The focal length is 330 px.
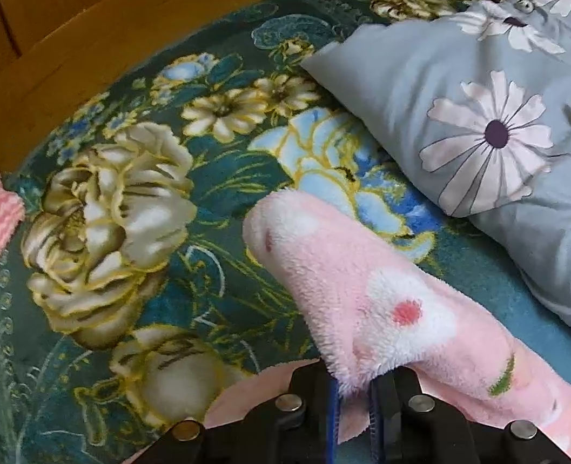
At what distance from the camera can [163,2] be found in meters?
0.335

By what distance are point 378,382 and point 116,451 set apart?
0.748ft

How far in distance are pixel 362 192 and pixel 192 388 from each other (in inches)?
8.26

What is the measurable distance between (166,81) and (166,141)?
10.7 centimetres

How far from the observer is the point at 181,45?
15.64 inches

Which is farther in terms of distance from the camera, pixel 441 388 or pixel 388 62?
pixel 388 62

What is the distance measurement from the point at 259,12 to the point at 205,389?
49.7 cm

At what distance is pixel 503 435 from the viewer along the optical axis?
2.04 inches

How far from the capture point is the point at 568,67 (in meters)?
0.257

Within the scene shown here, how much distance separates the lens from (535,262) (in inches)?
7.95

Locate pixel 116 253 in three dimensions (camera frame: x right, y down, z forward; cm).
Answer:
(-14.8, 1.6, 26.1)

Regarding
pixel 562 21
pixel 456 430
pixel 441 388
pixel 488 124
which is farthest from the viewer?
pixel 562 21

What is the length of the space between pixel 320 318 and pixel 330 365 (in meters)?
0.016

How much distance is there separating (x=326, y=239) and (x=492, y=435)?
0.273 ft

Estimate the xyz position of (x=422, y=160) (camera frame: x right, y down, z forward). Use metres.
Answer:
(0.111, -0.061, 0.253)

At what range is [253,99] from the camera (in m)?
0.334

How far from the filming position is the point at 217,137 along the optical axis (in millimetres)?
312

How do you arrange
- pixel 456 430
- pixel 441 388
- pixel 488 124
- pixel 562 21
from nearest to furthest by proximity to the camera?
1. pixel 456 430
2. pixel 441 388
3. pixel 488 124
4. pixel 562 21

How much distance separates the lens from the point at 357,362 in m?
0.092

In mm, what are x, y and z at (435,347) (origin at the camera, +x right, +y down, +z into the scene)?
(45, 36, 90)

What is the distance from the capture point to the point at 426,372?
91 mm

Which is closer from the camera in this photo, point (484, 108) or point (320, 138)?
point (484, 108)
